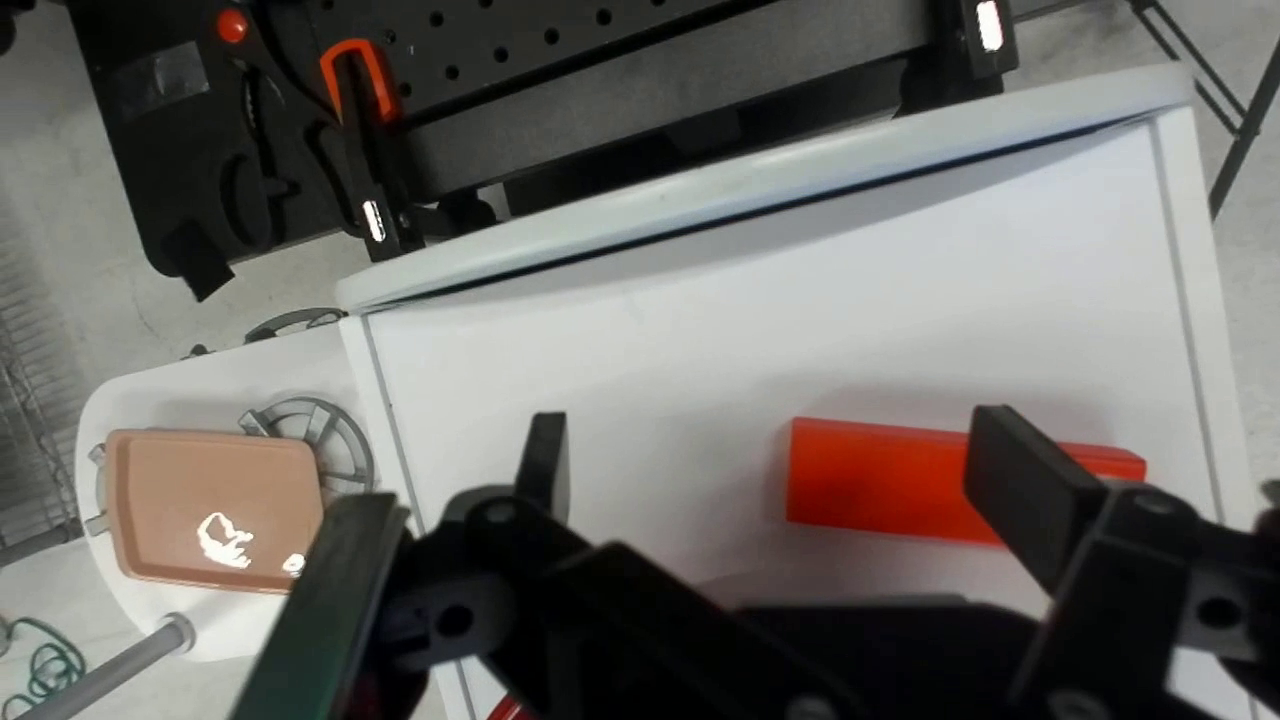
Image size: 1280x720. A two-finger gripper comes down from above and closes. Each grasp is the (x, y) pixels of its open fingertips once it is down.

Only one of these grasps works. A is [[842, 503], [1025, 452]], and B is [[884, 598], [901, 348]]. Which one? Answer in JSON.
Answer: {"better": "B", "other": "finger_hits_object"}

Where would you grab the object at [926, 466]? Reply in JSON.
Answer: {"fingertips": [[871, 554], [888, 389]]}

